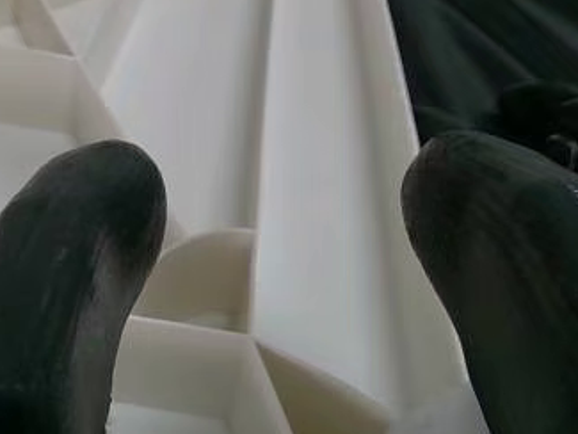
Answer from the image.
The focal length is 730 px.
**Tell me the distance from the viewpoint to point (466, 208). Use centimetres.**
8.3 centimetres

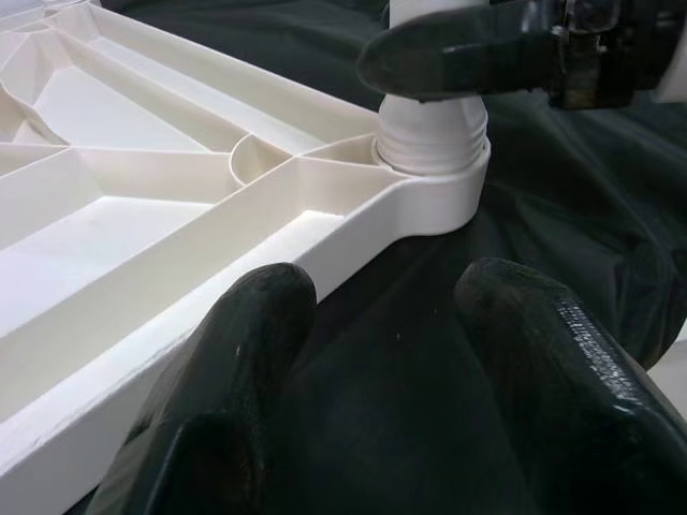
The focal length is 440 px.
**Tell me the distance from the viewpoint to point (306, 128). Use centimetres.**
22.8 centimetres

